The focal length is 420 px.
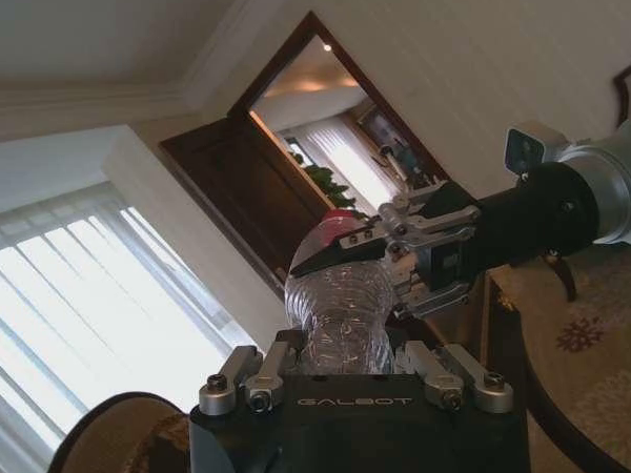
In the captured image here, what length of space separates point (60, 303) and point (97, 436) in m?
1.21

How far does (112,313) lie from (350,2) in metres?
2.19

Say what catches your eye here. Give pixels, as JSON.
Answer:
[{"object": "bottle", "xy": [338, 316]}]

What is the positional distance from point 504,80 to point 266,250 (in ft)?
4.98

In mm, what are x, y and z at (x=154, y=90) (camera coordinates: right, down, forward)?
(-988, -892, 2552)

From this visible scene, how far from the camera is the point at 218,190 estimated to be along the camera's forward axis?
7.867 feet

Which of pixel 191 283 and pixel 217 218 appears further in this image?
pixel 191 283

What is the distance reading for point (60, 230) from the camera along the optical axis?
8.333 ft

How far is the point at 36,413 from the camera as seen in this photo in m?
1.93

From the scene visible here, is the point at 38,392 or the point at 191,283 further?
the point at 191,283

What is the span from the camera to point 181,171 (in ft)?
7.76

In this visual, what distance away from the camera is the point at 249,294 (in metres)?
2.47

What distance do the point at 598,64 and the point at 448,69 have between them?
0.65 meters

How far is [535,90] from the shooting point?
1.99 m

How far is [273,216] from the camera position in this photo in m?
2.50

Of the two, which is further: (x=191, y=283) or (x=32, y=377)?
(x=191, y=283)

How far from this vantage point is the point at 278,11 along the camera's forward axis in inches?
91.19

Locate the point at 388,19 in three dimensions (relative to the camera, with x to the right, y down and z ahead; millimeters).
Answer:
(370, -1099, 2101)
